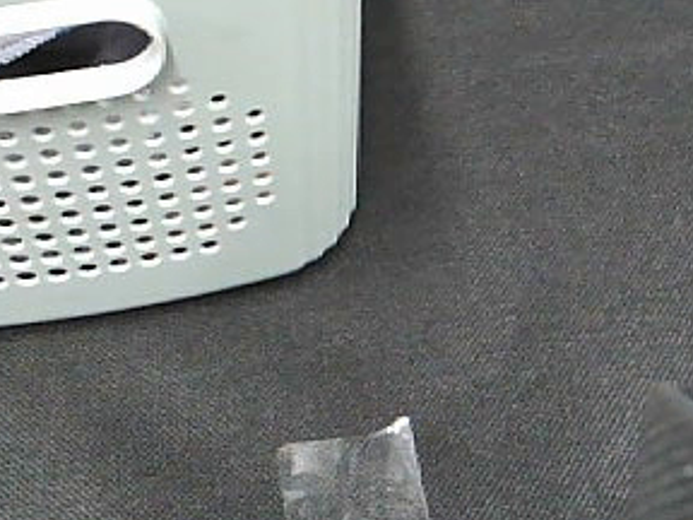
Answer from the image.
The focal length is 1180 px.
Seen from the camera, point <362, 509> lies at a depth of 384 millimeters.
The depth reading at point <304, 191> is 397 millimeters.
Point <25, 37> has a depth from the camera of 328 millimeters.
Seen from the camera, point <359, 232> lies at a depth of 447 millimeters.
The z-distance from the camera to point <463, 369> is 412 millimeters.
